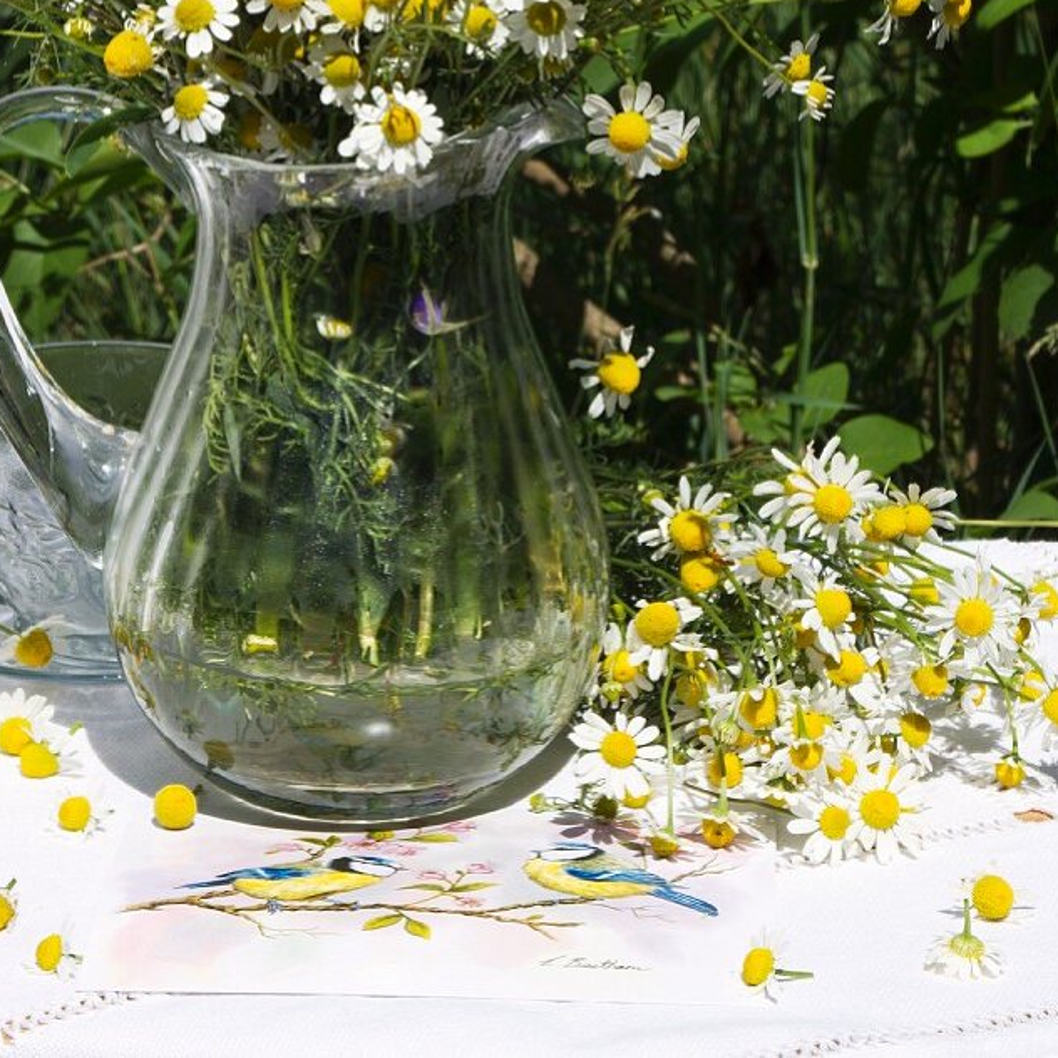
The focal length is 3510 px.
Question: Out of the glass pitcher and the glass saucer, which one is the farther away? Answer in a sentence.
Answer: I'd go with the glass saucer.

Question: I need to know: is the point at [84, 740] over 300cm from the camera? Reply YES or NO.
Answer: NO.

Question: What's the depth to the pitcher handle @ [5, 333], in centimeters? Tell me briefly.
Answer: Looks like 120.5cm.

